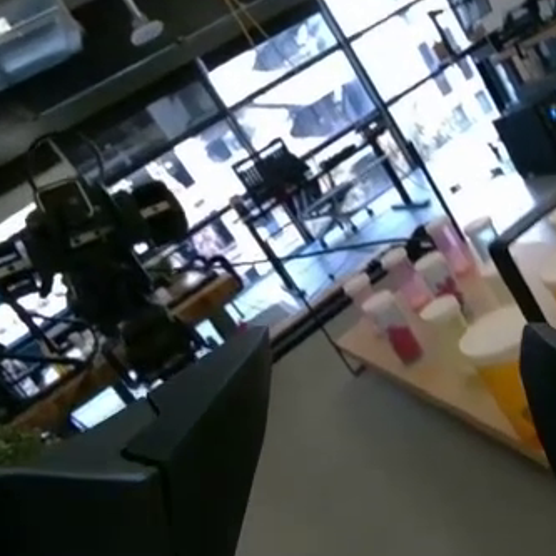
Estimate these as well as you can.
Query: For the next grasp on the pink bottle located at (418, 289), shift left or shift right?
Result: right
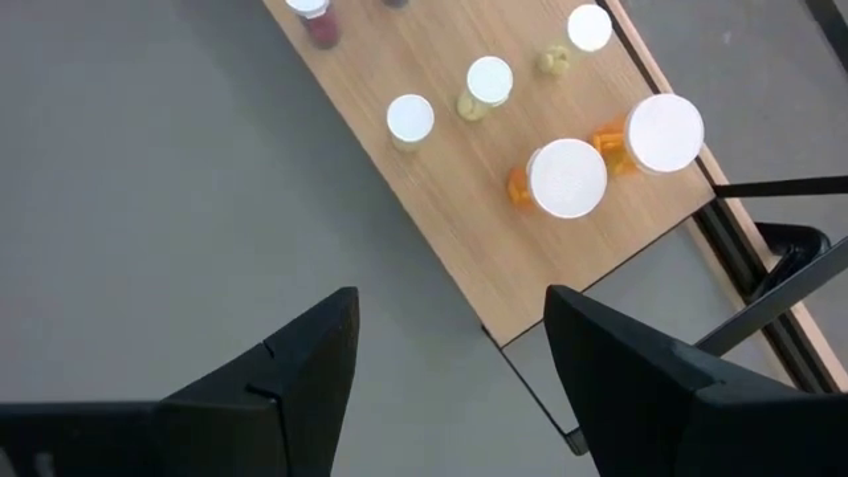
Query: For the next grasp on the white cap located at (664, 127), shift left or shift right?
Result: right
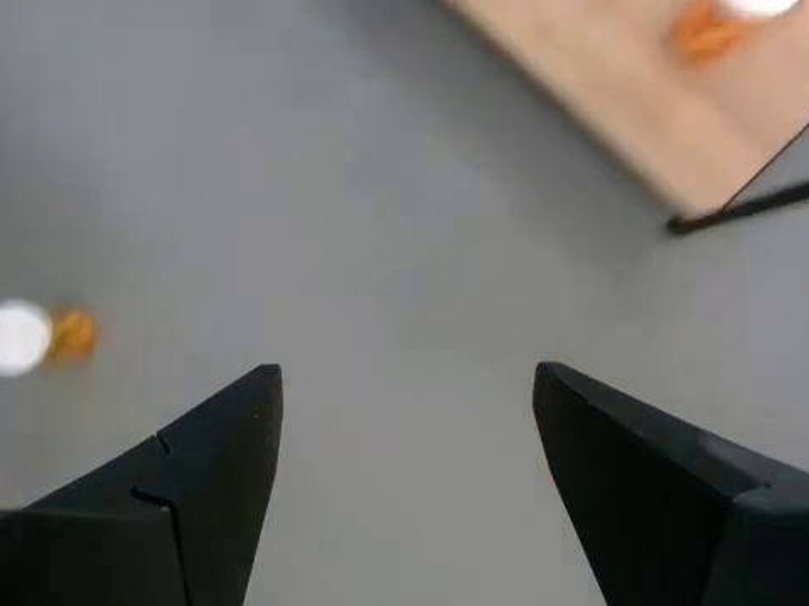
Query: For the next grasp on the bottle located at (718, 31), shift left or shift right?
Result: right
